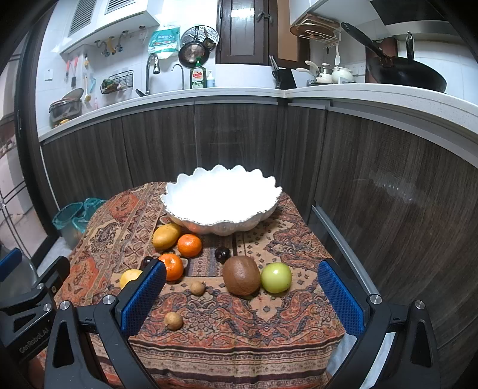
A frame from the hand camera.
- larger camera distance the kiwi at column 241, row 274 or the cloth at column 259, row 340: The kiwi.
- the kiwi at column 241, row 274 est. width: 5.3 centimetres.
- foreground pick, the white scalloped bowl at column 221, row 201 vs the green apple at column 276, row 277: The green apple.
